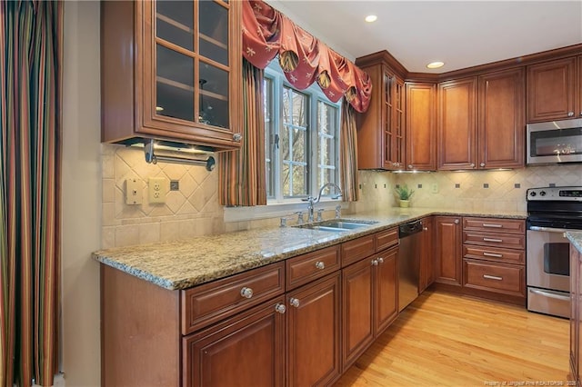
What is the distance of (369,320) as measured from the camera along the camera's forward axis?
6.77 ft

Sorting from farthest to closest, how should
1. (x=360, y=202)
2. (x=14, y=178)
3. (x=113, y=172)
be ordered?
1. (x=360, y=202)
2. (x=113, y=172)
3. (x=14, y=178)

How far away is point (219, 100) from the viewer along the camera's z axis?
1.43 meters

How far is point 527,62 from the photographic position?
3133mm

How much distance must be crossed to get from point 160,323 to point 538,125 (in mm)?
3745

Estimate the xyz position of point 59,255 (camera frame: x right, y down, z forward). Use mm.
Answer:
(-916, 247, 1205)

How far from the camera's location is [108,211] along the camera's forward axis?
1377 mm

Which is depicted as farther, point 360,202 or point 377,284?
point 360,202

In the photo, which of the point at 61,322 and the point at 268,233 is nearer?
the point at 61,322

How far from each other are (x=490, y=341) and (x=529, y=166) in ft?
6.55

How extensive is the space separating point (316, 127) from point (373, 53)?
3.20 feet

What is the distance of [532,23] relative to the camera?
2.46m

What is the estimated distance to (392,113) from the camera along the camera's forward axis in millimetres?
3301

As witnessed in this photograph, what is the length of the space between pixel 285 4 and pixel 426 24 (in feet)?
3.88

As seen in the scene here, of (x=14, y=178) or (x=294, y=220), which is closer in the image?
(x=14, y=178)

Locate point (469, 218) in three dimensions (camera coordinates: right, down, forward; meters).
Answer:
(1.88, 0.26, 3.20)

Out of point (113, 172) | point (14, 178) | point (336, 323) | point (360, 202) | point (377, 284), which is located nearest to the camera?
point (14, 178)

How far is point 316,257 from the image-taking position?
61.4 inches

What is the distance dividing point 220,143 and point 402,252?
6.20 feet

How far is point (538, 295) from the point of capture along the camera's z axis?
2.84 metres

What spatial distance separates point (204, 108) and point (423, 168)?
3.02m

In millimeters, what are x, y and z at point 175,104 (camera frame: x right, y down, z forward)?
(-479, -373, 1269)

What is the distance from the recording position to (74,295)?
4.21 ft
